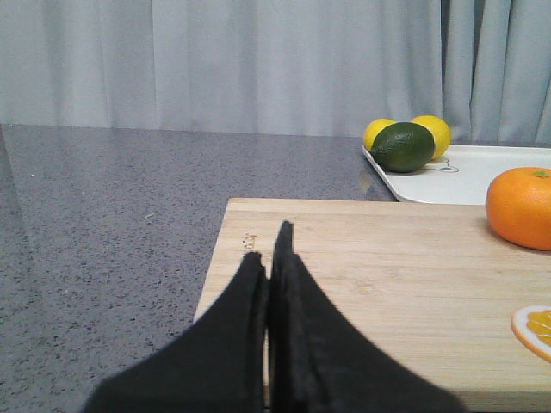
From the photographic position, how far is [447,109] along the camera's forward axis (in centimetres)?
77.1

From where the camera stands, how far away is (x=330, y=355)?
0.228 feet

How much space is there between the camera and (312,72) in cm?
74.8

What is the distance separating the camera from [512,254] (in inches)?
12.97

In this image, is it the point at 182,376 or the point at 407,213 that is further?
the point at 407,213

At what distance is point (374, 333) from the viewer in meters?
0.233

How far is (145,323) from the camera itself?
26.0 cm

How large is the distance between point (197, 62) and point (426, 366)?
64.6cm

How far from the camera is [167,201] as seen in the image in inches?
17.85

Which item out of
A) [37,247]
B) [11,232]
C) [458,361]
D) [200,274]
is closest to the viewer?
[458,361]

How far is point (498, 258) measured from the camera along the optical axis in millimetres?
321

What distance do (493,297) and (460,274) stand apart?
0.092 feet

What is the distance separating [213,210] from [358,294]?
20.7 cm

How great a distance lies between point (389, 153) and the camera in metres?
0.542

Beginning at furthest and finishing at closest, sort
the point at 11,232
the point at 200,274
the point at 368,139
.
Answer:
the point at 368,139, the point at 11,232, the point at 200,274

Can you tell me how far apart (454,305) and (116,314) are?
21.0 cm

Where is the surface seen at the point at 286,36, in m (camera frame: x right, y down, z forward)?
(0.017, -0.259, 0.726)

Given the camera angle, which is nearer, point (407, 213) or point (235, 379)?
point (235, 379)

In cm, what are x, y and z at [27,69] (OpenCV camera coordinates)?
(-43.5, -20.6, 74.3)

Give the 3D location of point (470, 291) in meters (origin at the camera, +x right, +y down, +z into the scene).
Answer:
(0.126, 0.067, 0.276)

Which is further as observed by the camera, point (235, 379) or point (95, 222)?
point (95, 222)

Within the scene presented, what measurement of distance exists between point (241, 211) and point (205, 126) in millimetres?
426

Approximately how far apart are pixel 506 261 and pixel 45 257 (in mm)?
353
